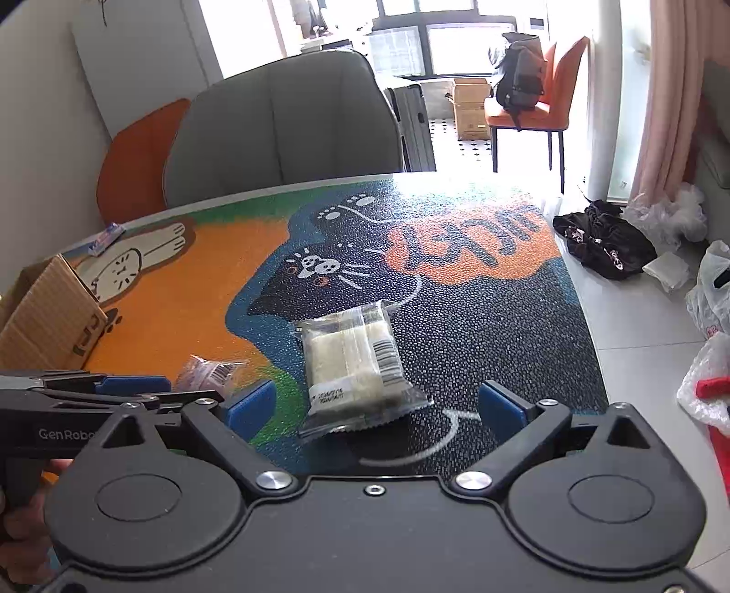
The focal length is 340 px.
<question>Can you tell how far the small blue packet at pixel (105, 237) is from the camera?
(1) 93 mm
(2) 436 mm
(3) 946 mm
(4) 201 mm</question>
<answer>2</answer>
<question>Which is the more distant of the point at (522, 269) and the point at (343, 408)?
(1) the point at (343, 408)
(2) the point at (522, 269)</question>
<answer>2</answer>
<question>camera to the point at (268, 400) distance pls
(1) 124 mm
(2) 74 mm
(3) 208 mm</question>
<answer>1</answer>
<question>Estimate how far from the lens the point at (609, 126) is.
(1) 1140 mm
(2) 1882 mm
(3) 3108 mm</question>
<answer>1</answer>
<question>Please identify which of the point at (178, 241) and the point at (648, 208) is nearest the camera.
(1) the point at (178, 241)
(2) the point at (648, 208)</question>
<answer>1</answer>
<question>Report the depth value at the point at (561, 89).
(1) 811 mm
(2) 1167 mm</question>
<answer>2</answer>
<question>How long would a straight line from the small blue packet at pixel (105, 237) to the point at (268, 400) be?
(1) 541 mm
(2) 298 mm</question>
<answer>1</answer>
